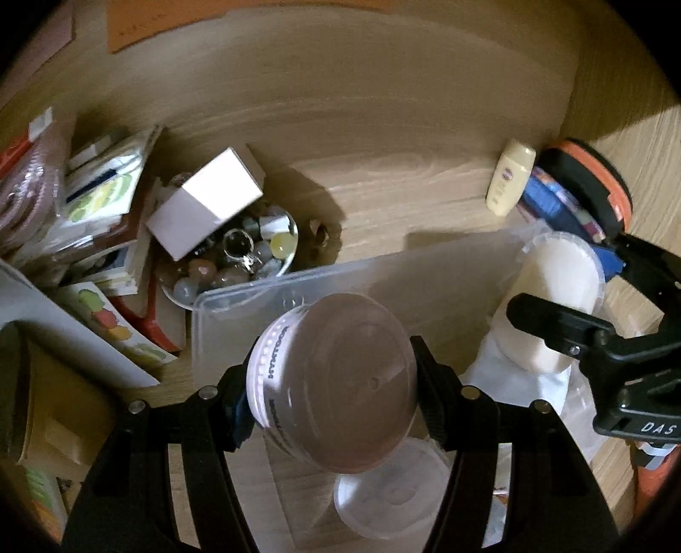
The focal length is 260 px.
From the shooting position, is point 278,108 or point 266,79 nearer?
point 266,79

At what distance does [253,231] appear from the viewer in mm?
172

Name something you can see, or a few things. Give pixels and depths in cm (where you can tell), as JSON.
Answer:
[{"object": "clear lid", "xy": [392, 494]}, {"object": "clear plastic box", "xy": [298, 277]}, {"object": "round clear jar", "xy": [341, 409]}, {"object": "white carton", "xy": [204, 204], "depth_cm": 12.9}, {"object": "tub", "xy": [558, 277]}]

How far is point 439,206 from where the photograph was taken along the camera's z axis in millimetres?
297

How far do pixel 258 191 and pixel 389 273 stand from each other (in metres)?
0.087

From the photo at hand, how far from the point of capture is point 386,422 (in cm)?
7.3

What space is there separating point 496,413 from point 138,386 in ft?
0.769

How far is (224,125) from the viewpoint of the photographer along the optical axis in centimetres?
15.7

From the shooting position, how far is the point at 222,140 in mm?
165

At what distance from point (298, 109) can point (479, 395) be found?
0.208 meters

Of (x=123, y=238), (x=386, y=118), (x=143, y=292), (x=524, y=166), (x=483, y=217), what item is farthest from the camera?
(x=483, y=217)

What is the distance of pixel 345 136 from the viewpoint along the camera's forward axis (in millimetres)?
200

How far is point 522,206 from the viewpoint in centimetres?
28.1

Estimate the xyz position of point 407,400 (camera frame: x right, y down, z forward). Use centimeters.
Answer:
(2.4, 4.4, 8.3)

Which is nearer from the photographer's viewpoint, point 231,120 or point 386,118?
point 231,120

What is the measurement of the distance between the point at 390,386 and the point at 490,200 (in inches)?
12.13

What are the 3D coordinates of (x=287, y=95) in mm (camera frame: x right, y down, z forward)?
(-39, -133, 157)

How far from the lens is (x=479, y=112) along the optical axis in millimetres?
211
